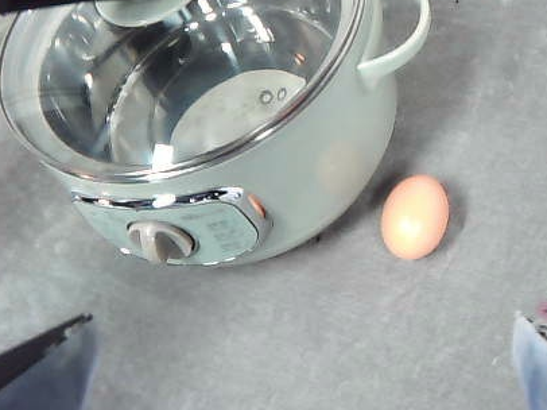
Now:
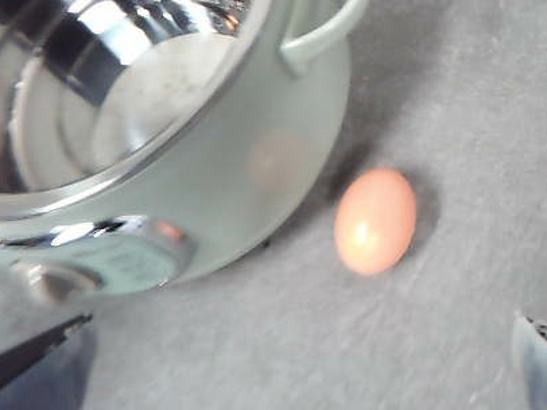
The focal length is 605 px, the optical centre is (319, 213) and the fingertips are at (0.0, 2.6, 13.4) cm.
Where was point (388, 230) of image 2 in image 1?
[426, 224]
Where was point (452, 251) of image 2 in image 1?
[476, 245]
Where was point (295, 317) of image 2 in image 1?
[343, 296]
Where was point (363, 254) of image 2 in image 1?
[405, 242]
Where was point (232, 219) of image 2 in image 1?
[302, 205]
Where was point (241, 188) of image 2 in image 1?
[310, 182]
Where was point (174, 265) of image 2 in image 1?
[255, 238]
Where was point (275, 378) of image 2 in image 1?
[326, 345]
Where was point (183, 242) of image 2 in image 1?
[265, 219]
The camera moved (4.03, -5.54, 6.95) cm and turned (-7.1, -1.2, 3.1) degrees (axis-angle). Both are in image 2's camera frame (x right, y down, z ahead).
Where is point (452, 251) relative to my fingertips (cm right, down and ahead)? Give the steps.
In image 1: (476, 245)
Lens distortion: small
Without the rotation = (476, 245) rotated by (7.1, 1.2, -3.1) degrees = (489, 161)
Disparity in y = 161 − 251 = -90 px
Pixels from centre = 161 − 213 = -52 px
Depth = (focal length × move down − pixels from centre × move ahead) ÷ disparity = (605 × (-5.54) − (-52) × 6.95) ÷ (-90) = (-3351.7 − (-361.4)) ÷ (-90) = -2990.3 ÷ (-90) = 33.2 cm
Right of the camera = (x − centre x) × depth ÷ focal length = (452 − 319) × 33.2 ÷ 605 = 7.3 cm
Down from the camera = (y − centre y) × depth ÷ focal length = (251 − 213) × 33.2 ÷ 605 = 2.1 cm
From the fingertips = (right, down, depth) − fingertips = (7.3, 2.1, 33.2) − (0.0, 2.6, 13.4) = (7.3, -0.5, 19.8) cm
Between the fingers? no
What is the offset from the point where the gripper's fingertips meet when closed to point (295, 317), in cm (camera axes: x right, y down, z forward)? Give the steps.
In image 1: (343, 296)
Lens distortion: small
Without the rotation = (343, 296) rotated by (7.1, 1.2, -3.1) degrees = (358, 219)
Disparity in y = 219 − 317 = -98 px
Pixels from centre = 219 − 213 = 6 px
Depth = (focal length × move down − pixels from centre × move ahead) ÷ disparity = (605 × (-5.54) − 6 × 6.95) ÷ (-98) = (-3351.7 − 41.7) ÷ (-98) = -3393.4 ÷ (-98) = 34.6 cm
Right of the camera = (x − centre x) × depth ÷ focal length = (295 − 319) × 34.6 ÷ 605 = -1.4 cm
Down from the camera = (y − centre y) × depth ÷ focal length = (317 − 213) × 34.6 ÷ 605 = 5.9 cm
From the fingertips = (right, down, depth) − fingertips = (-1.4, 5.9, 34.6) − (0.0, 2.6, 13.4) = (-1.4, 3.3, 21.2) cm
Between the fingers? no
